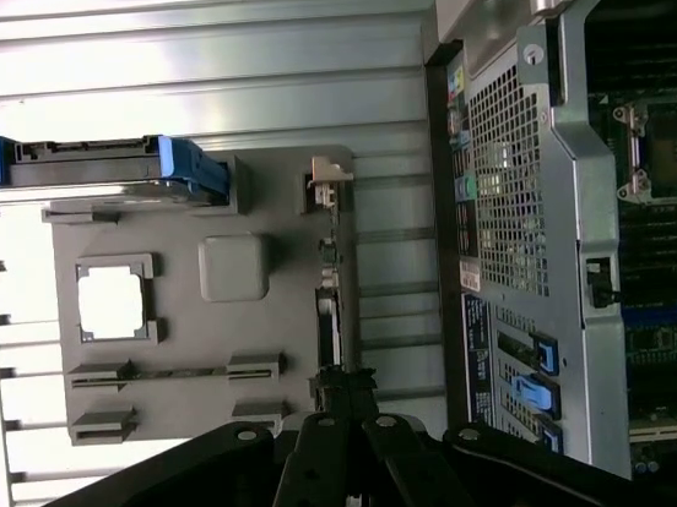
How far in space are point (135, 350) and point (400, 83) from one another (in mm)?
273

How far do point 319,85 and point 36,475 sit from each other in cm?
36.1

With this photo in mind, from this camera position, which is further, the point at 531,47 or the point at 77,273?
the point at 77,273

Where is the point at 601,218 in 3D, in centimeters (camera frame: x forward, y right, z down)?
(19.2, 10.3, -1.4)

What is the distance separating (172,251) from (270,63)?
0.505 feet

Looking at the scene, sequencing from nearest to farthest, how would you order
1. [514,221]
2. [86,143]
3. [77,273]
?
[86,143] < [514,221] < [77,273]

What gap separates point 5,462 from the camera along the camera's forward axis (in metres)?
0.351

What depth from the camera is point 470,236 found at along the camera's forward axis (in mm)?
318

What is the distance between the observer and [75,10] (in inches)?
13.25

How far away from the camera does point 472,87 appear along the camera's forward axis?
11.45 inches

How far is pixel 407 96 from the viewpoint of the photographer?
13.74 inches

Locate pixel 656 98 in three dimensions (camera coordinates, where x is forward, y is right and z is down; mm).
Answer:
(343, 223, -109)

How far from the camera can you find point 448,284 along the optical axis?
34.5cm

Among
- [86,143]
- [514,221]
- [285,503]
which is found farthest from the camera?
[514,221]

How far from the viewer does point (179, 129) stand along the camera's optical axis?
0.344 m

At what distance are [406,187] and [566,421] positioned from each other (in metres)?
0.191

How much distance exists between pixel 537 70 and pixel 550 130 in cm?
2.6

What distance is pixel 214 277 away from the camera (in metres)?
0.207

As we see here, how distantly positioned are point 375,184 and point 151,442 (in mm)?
254

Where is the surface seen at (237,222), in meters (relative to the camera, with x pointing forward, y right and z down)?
(0.344, -0.073, -0.022)

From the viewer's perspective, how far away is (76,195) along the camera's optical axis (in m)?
0.199

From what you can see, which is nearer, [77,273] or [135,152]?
[135,152]

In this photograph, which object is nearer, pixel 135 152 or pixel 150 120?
pixel 135 152
